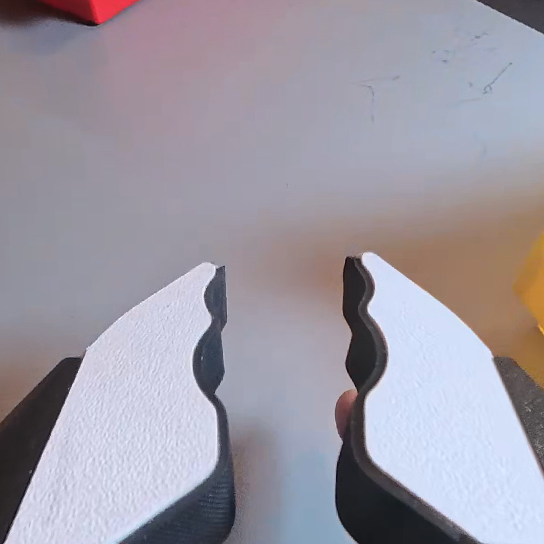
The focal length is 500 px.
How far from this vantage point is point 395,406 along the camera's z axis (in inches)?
3.18

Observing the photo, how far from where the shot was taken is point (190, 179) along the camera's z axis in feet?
0.822

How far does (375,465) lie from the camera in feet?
0.232

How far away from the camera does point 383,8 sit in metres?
0.346

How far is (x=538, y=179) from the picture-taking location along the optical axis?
247 millimetres

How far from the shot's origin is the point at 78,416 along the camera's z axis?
0.081 m

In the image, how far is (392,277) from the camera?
0.116 m

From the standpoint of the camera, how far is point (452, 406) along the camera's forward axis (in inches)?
3.16

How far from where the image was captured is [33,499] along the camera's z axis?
67mm
